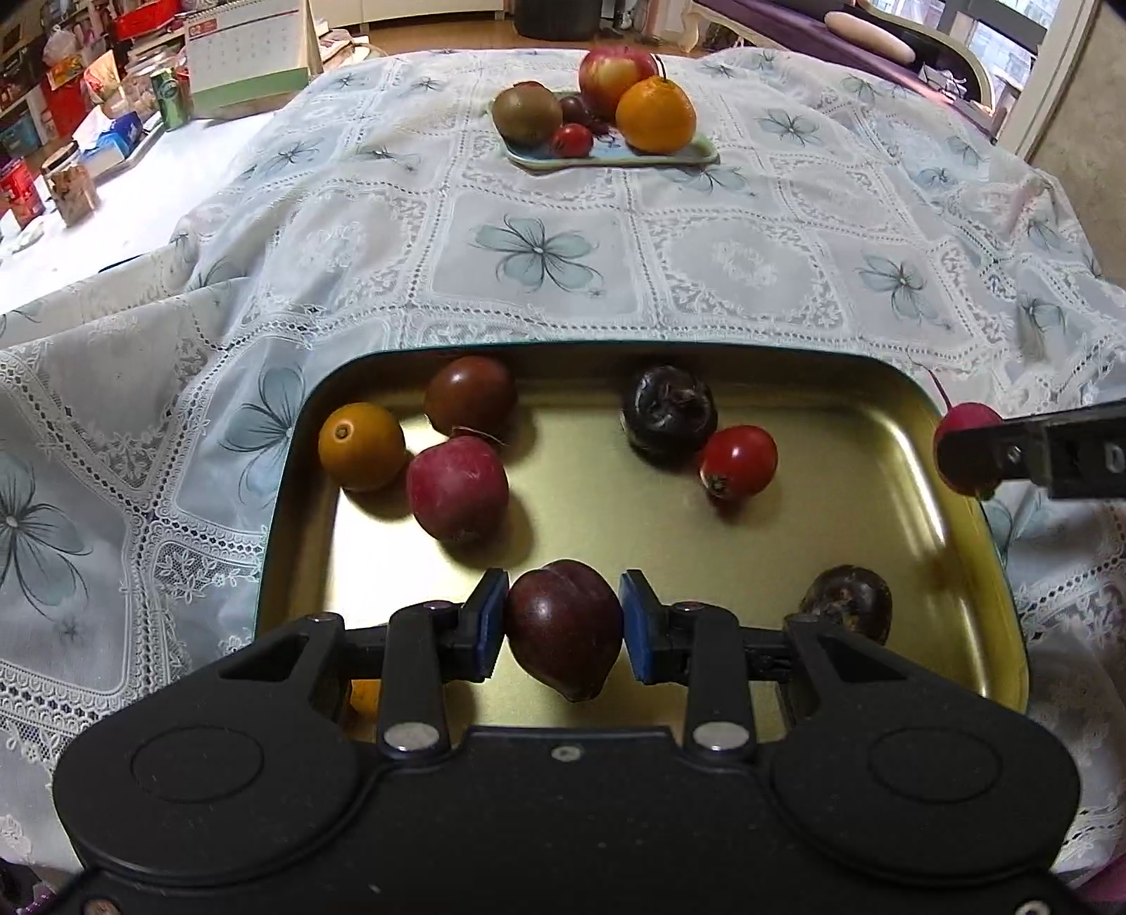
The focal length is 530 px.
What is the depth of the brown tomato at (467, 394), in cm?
23.0
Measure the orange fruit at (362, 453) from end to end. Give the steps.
Real span ≈ 3.8 cm
Endpoints: (349, 404), (373, 492)
Span in pixels = √((373 - 349)² + (492 - 404)²) = 91 px
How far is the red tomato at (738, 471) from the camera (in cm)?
22.5
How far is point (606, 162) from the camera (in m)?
0.38
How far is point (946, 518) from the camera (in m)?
0.22
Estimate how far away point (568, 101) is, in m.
0.39
